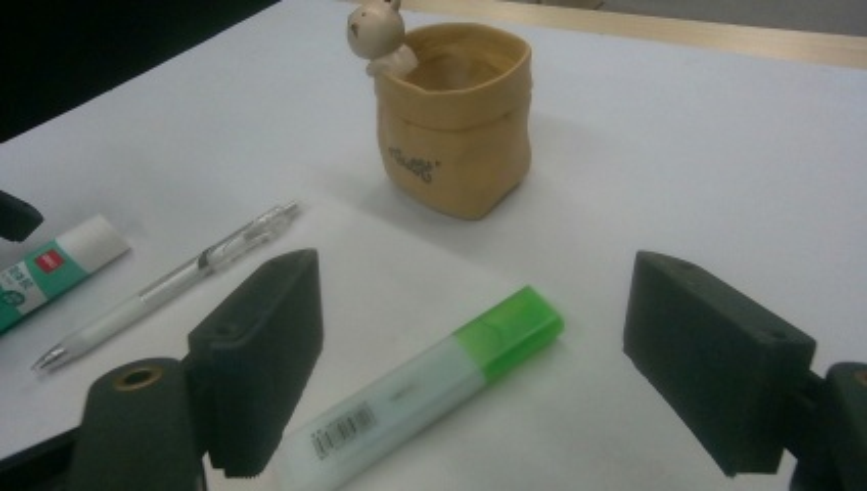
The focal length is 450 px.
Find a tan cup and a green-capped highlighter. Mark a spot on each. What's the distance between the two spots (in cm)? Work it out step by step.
Tan cup: pixel (457, 117), depth: about 19.3 cm
Green-capped highlighter: pixel (430, 385), depth: about 16.3 cm
Offset in the image plane: about 10.8 cm
Depth offset = 19.3 - 16.3 = 3.0 cm
Straight-line distance = sqrt(offset in the image plane^2 + depth offset^2) = sqrt(10.8^2 + 3.0^2) = 11.2 cm
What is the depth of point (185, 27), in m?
0.709
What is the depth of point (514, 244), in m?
0.226
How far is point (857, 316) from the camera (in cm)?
17.6
